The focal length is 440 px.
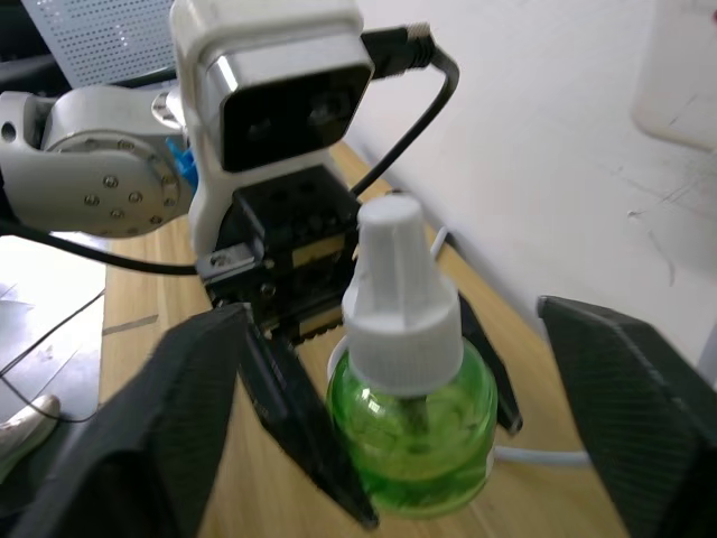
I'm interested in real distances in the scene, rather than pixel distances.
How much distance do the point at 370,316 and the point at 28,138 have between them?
0.614ft

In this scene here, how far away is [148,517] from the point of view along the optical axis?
6.6 centimetres

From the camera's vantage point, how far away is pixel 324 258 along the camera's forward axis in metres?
0.158

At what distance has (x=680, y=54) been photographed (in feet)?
0.398

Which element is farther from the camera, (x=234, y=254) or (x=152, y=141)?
(x=152, y=141)

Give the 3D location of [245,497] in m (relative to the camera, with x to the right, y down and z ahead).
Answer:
(-0.075, 0.153, 0.290)

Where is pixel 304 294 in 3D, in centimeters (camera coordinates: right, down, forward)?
(-2.0, 1.0, 16.4)

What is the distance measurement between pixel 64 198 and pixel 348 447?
17.3 centimetres

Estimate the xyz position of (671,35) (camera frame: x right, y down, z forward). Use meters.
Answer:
(0.087, -0.065, 0.121)

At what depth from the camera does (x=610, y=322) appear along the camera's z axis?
0.079 metres

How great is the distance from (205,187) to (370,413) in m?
0.092

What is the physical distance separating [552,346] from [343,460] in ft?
0.196

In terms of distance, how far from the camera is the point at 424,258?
9.2 centimetres

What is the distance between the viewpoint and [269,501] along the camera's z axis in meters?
0.285

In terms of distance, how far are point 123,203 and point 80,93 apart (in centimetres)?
5.4

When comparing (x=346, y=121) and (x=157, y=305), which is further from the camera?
(x=157, y=305)

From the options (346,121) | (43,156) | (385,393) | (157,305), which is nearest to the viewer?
(385,393)

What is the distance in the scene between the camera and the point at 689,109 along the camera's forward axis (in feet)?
0.413

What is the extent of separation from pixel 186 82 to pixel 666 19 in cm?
13.1

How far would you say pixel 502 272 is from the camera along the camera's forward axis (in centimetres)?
43.7

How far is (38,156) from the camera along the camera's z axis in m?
0.187

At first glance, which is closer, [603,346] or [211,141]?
[603,346]

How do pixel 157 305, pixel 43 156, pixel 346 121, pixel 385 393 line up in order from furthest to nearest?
pixel 157 305
pixel 43 156
pixel 346 121
pixel 385 393
